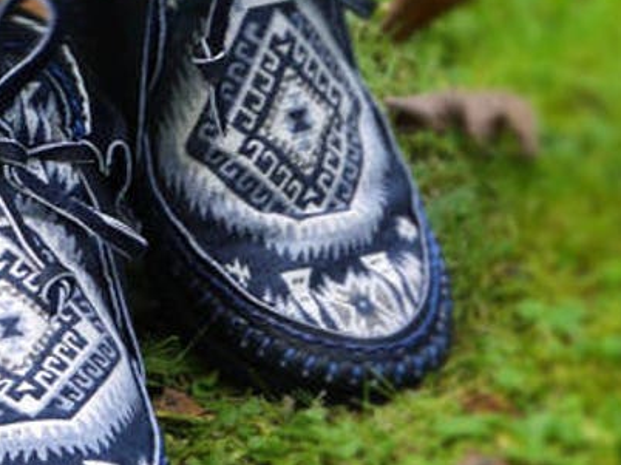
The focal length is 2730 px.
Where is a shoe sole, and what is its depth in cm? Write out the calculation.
Position in the image: (289, 346)
Edge pixels: (166, 306), (441, 365)
Span in pixels = √((441 - 166)² + (365 - 306)²) = 281 px
True span ≈ 10.3 cm
Depth = focal length × true span / span in pixels = 2730 × 10.3 / 281 = 100.1 cm
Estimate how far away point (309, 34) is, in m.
1.04
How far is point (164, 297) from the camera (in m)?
1.02
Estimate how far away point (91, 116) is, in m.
0.98
